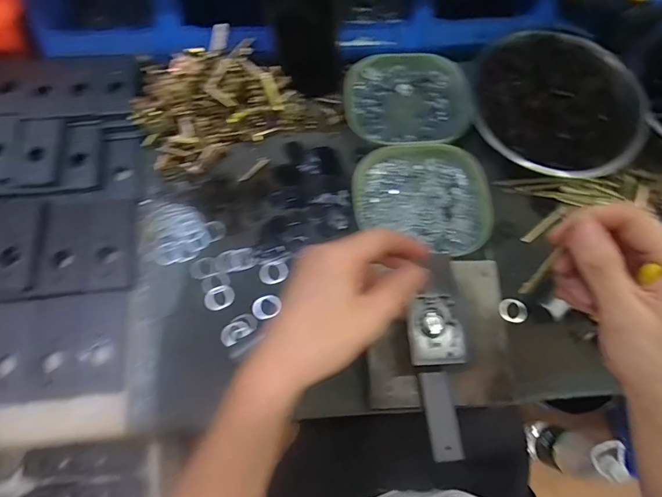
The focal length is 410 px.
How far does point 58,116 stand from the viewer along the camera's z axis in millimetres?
475

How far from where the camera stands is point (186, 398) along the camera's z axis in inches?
16.64

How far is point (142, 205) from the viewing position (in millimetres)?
483

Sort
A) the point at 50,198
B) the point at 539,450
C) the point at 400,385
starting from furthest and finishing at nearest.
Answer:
the point at 539,450 > the point at 50,198 > the point at 400,385

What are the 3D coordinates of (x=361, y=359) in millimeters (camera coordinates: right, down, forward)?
(32, 118, 435)

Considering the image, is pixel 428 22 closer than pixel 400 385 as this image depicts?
No

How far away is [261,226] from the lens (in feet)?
1.586

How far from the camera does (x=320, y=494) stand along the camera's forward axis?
0.527m

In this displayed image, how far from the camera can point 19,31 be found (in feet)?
1.571

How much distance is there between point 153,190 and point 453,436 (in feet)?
1.395

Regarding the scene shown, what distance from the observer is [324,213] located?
48.8 cm

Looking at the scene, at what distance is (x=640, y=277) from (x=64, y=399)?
1.688 ft

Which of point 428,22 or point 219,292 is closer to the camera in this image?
point 219,292

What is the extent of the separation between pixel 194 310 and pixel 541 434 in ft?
3.346

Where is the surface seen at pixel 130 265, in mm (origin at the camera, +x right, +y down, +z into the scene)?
(-225, 19, 459)

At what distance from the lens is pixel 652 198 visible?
494 millimetres

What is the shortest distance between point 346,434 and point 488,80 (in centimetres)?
47.9

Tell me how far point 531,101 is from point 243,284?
1.299 feet

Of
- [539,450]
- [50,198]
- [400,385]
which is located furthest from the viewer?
[539,450]

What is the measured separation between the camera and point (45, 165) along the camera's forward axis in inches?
18.25

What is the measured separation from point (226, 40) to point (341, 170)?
0.683 ft

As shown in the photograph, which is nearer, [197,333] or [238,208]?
[197,333]

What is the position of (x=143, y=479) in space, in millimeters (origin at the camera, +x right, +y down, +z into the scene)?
(-243, 300, 529)
